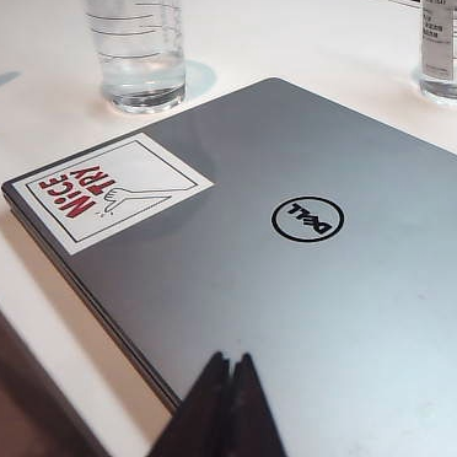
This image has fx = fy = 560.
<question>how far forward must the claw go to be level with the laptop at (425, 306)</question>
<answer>~119 millimetres</answer>
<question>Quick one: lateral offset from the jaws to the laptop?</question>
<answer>right 68 millimetres</answer>
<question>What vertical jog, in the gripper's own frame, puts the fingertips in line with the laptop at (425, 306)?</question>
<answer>down 105 millimetres</answer>
